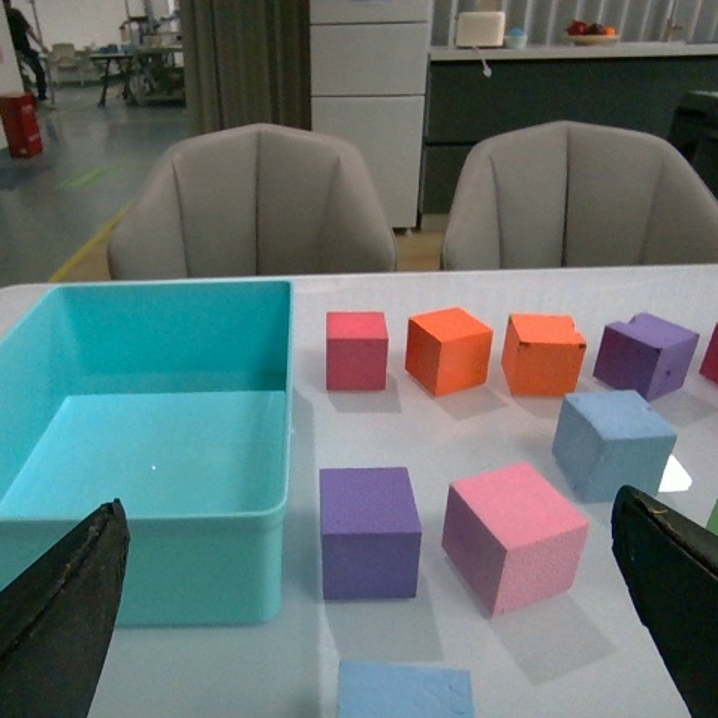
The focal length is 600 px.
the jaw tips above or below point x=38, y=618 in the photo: Above.
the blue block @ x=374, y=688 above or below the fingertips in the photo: Below.
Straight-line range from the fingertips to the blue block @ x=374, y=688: 8 inches.
